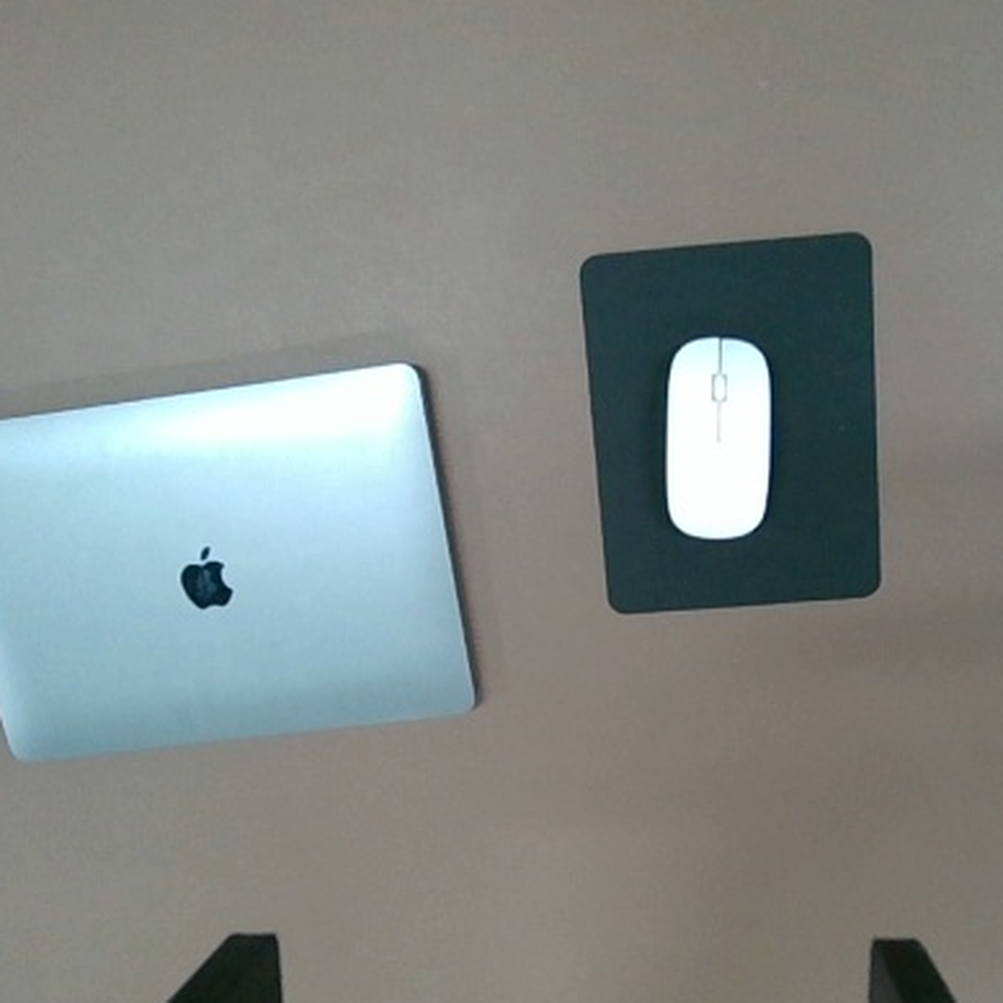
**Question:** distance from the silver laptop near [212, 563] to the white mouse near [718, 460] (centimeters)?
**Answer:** Best guess: 30.9 cm.

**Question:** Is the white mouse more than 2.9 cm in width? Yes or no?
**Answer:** yes

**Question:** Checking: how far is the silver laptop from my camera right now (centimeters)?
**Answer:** Depth: 60.1 cm.

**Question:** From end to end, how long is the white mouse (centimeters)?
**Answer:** Maybe 11.1 cm.

